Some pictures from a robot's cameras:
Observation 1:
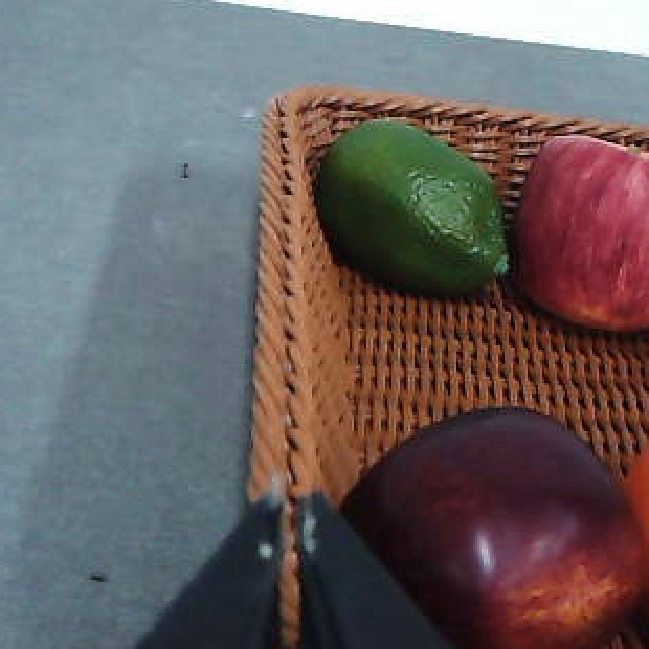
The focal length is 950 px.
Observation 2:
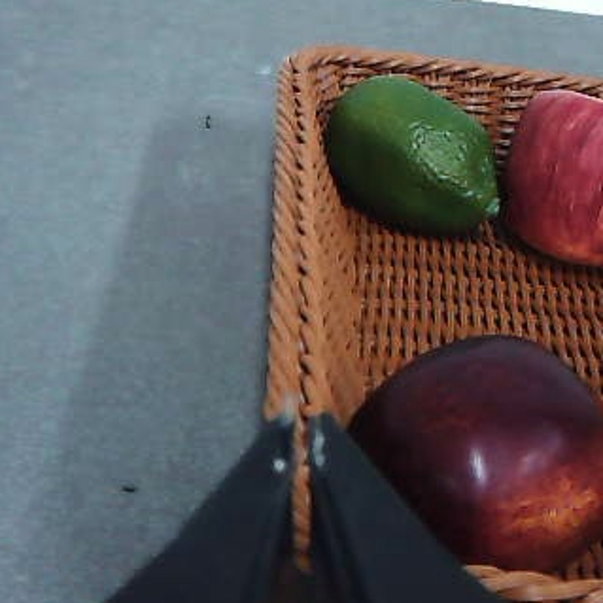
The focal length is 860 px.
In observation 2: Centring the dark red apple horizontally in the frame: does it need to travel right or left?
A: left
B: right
A
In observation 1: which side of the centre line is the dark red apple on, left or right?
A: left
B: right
B
